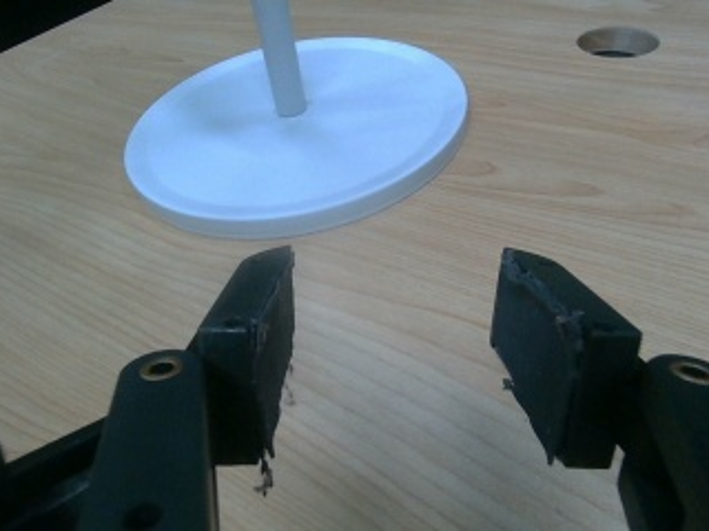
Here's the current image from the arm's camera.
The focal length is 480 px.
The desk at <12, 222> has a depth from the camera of 273 mm.
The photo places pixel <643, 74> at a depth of 293 mm.
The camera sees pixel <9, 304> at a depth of 226 mm.
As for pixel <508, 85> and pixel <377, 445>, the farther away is pixel <508, 85>.
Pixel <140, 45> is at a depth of 448 mm.
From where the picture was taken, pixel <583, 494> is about 139 mm away.
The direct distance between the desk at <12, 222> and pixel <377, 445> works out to 250 mm.
